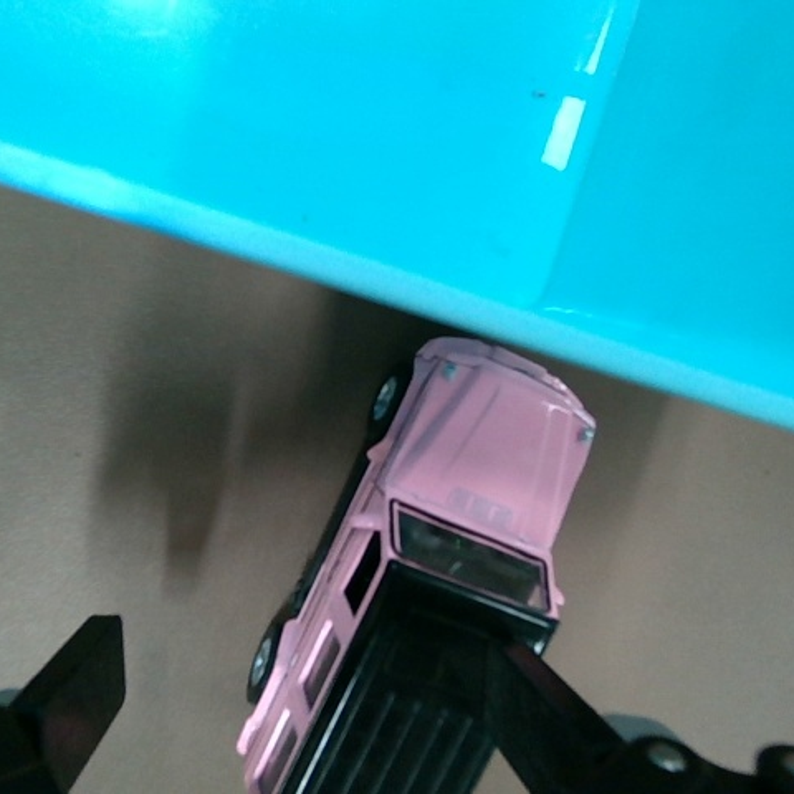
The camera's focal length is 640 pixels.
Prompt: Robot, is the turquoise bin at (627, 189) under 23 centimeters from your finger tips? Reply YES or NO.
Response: YES

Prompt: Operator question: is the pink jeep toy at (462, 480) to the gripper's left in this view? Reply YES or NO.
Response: NO

